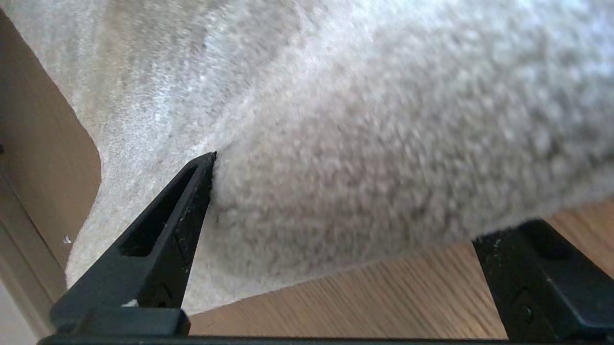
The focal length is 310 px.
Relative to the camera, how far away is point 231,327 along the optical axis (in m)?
0.237
